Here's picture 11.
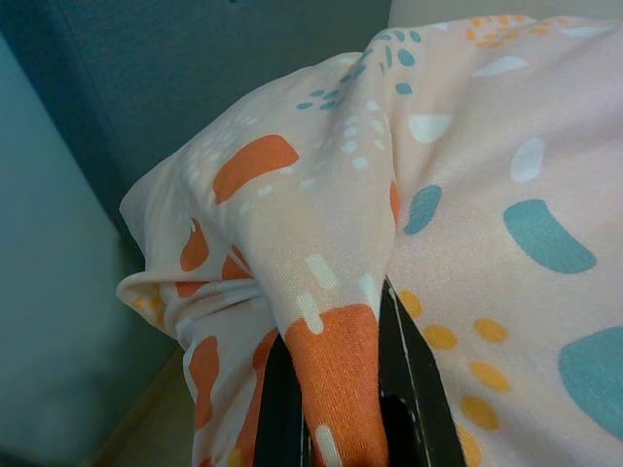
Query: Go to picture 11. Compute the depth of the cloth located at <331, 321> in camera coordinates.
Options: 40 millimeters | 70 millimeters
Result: 70 millimeters
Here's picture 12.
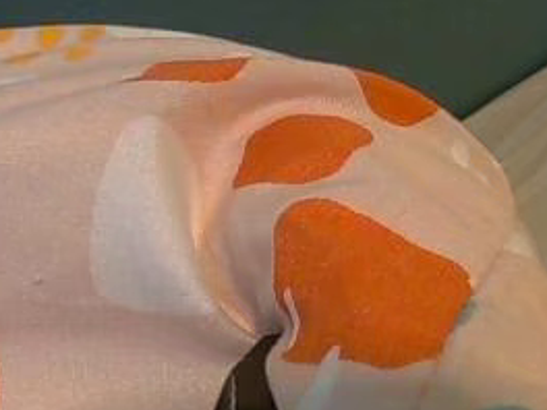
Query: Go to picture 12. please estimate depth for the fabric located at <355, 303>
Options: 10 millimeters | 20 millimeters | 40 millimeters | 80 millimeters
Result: 80 millimeters
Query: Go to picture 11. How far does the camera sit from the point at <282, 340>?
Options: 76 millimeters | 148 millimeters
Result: 76 millimeters
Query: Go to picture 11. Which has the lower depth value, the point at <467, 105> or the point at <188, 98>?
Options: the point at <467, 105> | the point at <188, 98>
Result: the point at <467, 105>
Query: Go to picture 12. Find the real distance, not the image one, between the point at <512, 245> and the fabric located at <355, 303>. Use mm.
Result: 23 millimeters.
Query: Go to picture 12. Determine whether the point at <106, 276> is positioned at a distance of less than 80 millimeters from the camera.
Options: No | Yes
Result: No
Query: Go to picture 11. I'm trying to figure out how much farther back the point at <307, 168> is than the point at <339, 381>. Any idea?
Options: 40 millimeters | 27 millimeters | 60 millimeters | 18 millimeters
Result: 40 millimeters
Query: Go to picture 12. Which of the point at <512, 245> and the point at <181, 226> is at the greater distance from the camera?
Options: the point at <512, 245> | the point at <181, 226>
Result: the point at <181, 226>
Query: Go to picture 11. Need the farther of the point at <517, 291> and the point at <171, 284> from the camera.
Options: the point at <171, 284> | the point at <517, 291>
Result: the point at <171, 284>
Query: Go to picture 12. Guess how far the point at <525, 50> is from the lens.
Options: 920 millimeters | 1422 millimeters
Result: 920 millimeters
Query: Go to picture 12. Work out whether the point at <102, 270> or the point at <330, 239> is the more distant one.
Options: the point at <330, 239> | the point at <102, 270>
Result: the point at <102, 270>
